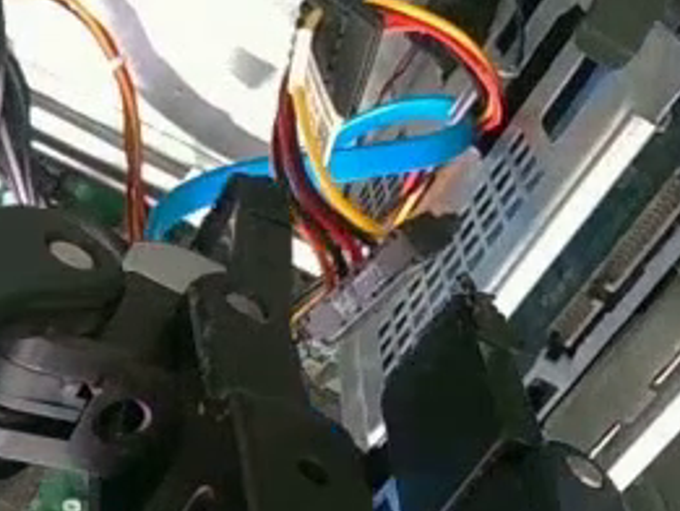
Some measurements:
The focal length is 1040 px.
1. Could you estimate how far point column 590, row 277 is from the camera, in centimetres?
Roughly 18.6 centimetres.
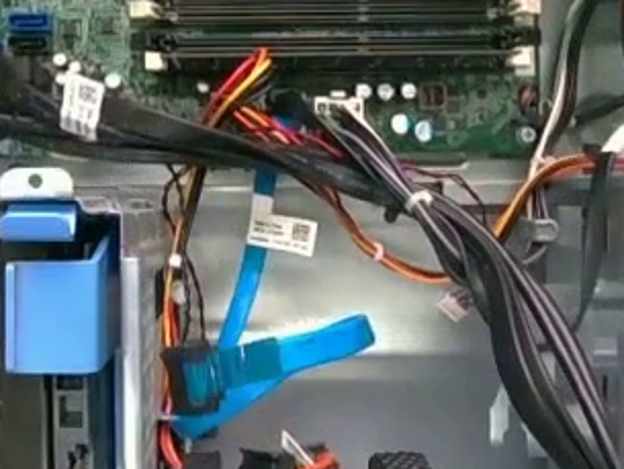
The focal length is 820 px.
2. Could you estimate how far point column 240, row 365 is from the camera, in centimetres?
Roughly 24.3 centimetres.
